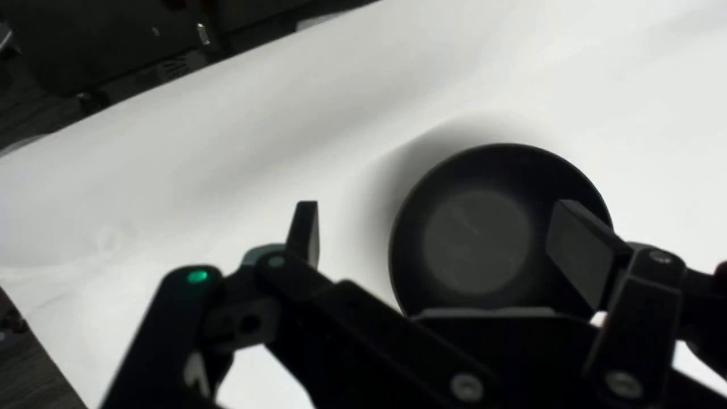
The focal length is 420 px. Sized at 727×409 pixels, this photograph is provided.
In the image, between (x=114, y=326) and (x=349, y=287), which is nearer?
(x=349, y=287)

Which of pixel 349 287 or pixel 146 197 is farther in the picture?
pixel 146 197

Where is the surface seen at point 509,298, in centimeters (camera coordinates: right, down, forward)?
(13.3, 8.6, 38.7)

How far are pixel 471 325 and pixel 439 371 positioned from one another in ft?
0.075

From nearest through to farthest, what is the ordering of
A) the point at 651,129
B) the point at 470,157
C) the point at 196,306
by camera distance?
the point at 196,306 < the point at 470,157 < the point at 651,129

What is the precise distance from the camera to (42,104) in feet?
3.988

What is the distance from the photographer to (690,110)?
1.318 ft

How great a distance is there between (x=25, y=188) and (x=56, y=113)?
1.092 metres

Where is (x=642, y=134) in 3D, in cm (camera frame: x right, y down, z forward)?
(26.6, -6.9, 40.1)

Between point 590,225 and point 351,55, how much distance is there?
291 mm

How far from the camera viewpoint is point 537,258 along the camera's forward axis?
388mm

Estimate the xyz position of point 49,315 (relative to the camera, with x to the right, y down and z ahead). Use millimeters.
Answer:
(-283, 98, 373)

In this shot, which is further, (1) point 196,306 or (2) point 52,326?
(2) point 52,326

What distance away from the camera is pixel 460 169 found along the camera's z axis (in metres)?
0.354

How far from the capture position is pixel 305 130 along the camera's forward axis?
0.377 m

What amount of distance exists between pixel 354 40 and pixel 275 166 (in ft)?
0.435

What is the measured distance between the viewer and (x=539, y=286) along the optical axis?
1.255 ft

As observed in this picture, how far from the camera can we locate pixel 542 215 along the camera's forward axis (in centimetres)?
38.2

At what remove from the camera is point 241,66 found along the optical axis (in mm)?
349

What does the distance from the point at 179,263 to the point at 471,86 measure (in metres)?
0.315

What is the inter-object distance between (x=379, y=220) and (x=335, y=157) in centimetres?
7.1

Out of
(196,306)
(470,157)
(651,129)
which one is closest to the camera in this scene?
(196,306)

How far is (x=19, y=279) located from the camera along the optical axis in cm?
36.3
